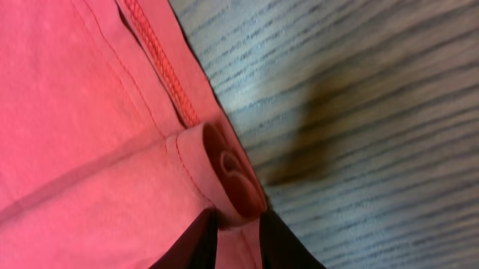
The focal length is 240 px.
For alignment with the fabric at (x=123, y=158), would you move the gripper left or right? left
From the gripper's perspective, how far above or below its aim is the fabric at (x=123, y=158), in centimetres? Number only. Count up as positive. 0.8
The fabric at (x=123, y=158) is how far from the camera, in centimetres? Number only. 12.3
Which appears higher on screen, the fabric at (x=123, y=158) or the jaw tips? the fabric at (x=123, y=158)
